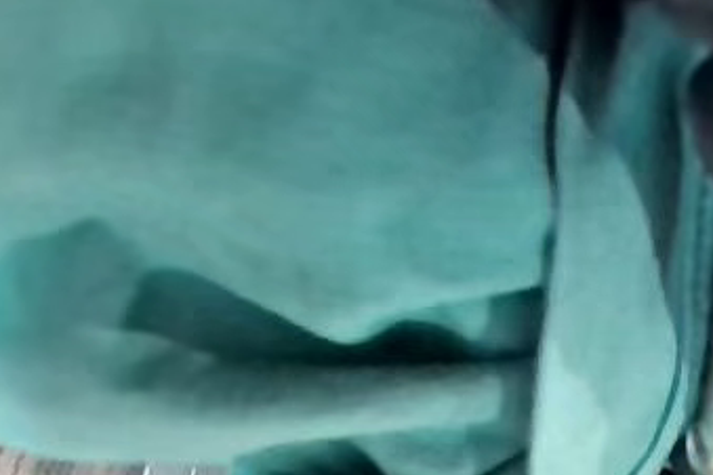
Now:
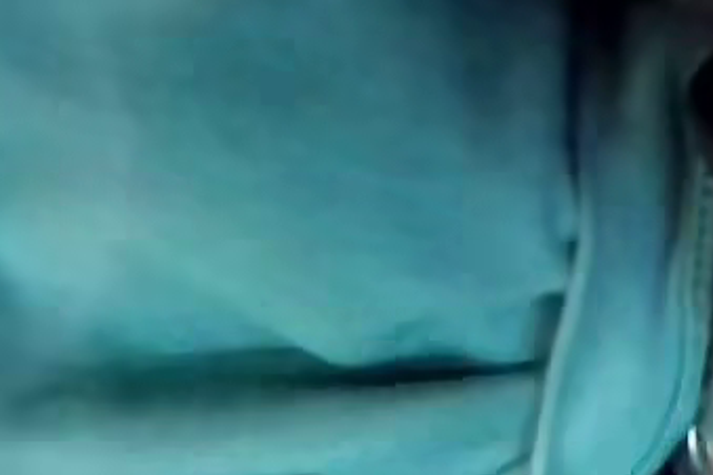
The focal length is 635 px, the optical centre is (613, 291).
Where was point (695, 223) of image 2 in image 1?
moved
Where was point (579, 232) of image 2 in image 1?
moved
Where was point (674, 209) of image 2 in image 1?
moved
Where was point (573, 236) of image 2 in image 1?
moved
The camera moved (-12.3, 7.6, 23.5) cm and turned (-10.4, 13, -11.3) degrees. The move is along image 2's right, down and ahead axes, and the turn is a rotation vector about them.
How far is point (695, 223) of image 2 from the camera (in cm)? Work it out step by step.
Same point in image 1: it moved, so can't triangulate
Estimated depth ≈ 8.1 cm
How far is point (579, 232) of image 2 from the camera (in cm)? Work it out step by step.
Same point in image 1: it moved, so can't triangulate
Estimated depth ≈ 7.5 cm
